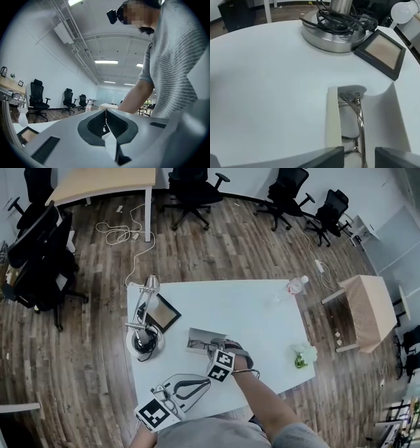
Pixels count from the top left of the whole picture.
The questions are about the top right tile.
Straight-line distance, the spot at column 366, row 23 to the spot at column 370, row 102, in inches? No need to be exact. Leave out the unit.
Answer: 8
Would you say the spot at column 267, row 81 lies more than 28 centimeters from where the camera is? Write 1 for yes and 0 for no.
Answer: 0
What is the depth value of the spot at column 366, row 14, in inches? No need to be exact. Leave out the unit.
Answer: 32
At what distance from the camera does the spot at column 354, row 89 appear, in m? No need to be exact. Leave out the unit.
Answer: 0.18
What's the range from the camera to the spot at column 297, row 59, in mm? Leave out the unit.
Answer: 215
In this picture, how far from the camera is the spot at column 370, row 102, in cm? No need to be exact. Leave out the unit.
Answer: 17
